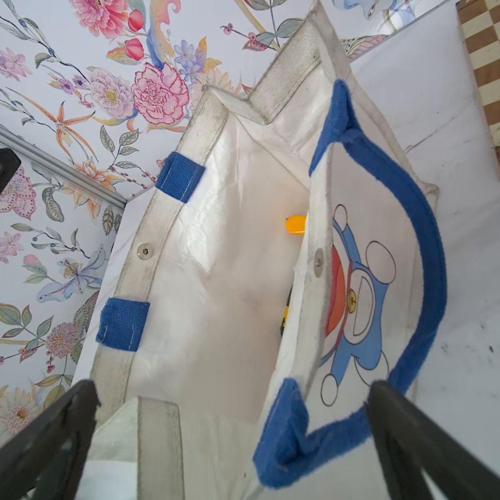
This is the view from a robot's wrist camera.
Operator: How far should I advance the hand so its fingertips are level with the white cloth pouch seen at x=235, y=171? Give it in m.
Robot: 0.225 m
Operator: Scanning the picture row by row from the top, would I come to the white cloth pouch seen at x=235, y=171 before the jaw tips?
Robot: yes
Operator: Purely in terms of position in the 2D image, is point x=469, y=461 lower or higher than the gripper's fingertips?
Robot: lower
